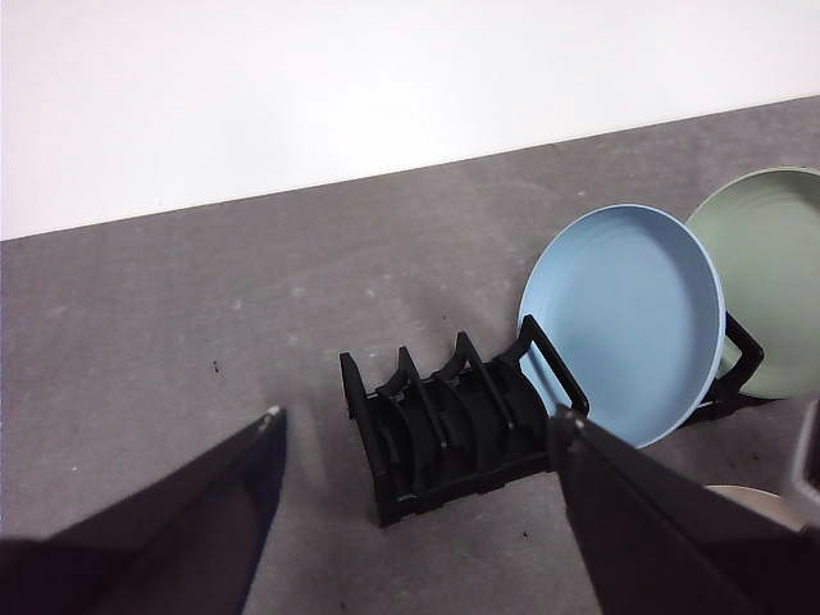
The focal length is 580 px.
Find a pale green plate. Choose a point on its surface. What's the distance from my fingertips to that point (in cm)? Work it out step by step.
Where the fingertips would meet: at (419, 425), depth: about 13.3 cm
Pale green plate: at (769, 269), depth: about 52.9 cm
Ahead = object depth - fingertip depth = 52.9 - 13.3 = 39.6 cm
Right of the fingertips: about 31.6 cm
Down from the fingertips: about -6.2 cm
Distance = sqrt(ahead^2 + right^2 + down^2) = sqrt(39.6^2 + 31.6^2 + (-6.2)^2) = 51.0 cm
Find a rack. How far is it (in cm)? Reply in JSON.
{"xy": [436, 429], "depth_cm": 44.1}
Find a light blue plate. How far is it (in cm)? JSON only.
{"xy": [628, 322], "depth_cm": 49.1}
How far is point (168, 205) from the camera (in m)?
0.761
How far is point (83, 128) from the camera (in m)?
0.664
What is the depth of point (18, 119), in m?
0.636
